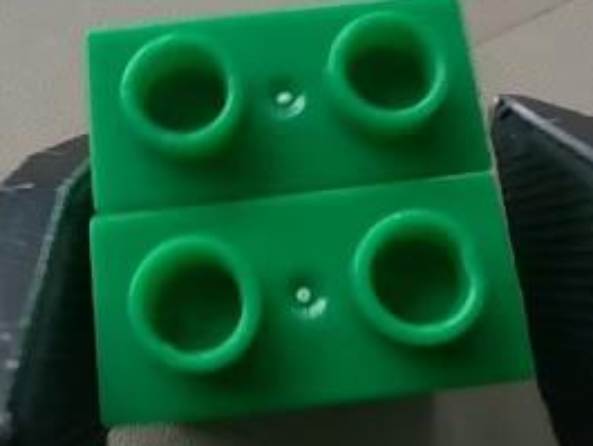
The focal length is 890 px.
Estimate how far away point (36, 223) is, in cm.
7.8
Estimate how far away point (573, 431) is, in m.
0.082
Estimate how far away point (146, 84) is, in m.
0.082
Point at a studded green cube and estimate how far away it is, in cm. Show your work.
Pixel: (300, 245)
Opposite edges: (92, 231), (495, 187)
Apparent span = √((495 - 92)² + (231 - 187)²) = 405 px
Real span ≈ 3.6 cm
Distance from the camera = focal length · real span / apparent span = 890 · 3.6 / 405 = 7.9 cm
